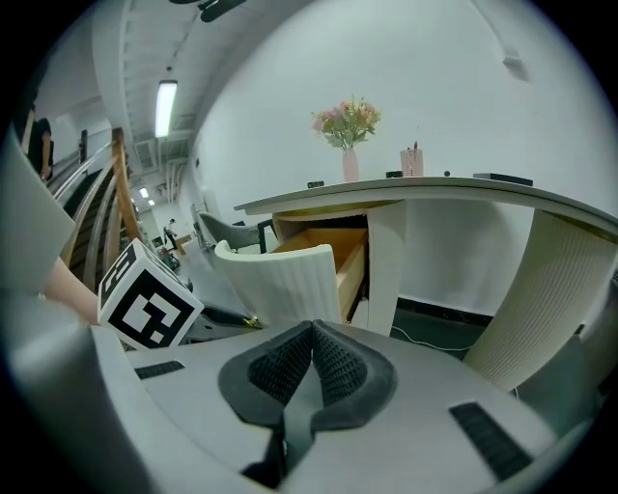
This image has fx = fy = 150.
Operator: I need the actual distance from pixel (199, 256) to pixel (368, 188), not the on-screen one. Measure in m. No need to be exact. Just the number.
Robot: 3.77
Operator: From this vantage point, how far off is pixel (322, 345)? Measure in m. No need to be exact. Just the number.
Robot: 0.09
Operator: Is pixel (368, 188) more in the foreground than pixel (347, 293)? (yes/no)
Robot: yes
